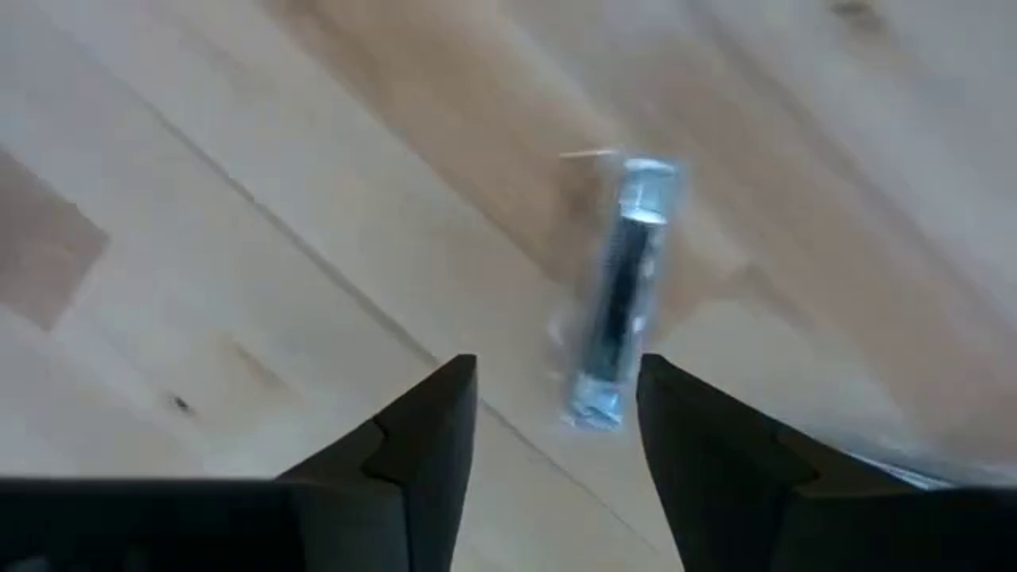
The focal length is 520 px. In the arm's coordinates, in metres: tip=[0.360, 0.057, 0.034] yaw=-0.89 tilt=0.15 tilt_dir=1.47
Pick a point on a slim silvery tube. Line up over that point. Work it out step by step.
Slim silvery tube: pixel (618, 294)
Where the gripper would land: (561, 312)
Error right in the image ~ 0.017 m
Error up in the image ~ 0.005 m
Image right, in the arm's axes = (cos(yaw), sin(yaw)) = (cos(-0.89), sin(-0.89)) = (0.629, -0.777)
Image up, in the arm's axes = (-sin(yaw), cos(yaw)) = (0.777, 0.629)
Move = error right * image right + error up * image up = 0.017 * (0.629, -0.777) + 0.005 * (0.777, 0.629) = (0.015, -0.010) m
New position = tip + move = (0.360, 0.057) + (0.015, -0.010) = (0.375, 0.047) m
Length of the move = sqrt(0.015**2 + (-0.010)**2) = 0.018 m
Lined up before the move (within 0.02 m)? 0.018 < 0.02, so yes
